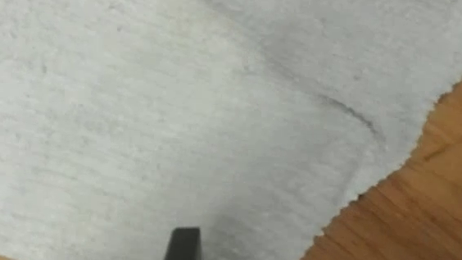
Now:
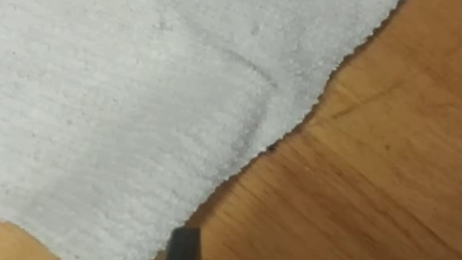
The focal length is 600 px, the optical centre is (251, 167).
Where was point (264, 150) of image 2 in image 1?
[355, 199]
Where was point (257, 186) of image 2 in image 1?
[344, 237]
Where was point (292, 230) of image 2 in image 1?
out of view
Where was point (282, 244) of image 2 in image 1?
out of view
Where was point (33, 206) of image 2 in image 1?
out of view
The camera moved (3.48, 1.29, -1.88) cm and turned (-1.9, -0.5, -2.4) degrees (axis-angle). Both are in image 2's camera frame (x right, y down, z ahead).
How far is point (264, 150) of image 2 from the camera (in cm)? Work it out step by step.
Same point in image 1: (355, 199)
Lens distortion: small
With the camera's turn undone = (355, 199) rotated by (1.9, 0.5, 2.4) degrees = (359, 184)
Disparity in x = 359 - 264 = 95 px
Pixels from centre = 359 - 251 = 108 px
Depth = (focal length * move right - pixels from centre * move ahead) / disparity = (600 * 3.48 - 108 * (-1.88)) / 95 = (2088 - (-203.04)) / 95 = 2291.04 / 95 = 24.1 cm
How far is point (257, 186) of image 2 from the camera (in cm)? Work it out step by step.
Same point in image 1: (344, 237)
Lens distortion: small
With the camera's turn undone = (344, 237) rotated by (1.9, 0.5, 2.4) degrees = (346, 221)
Disparity in x = 346 - 257 = 89 px
Pixels from centre = 346 - 251 = 95 px
Depth = (focal length * move right - pixels from centre * move ahead) / disparity = (600 * 3.48 - 95 * (-1.88)) / 89 = (2088 - (-178.6)) / 89 = 2266.6 / 89 = 25.5 cm
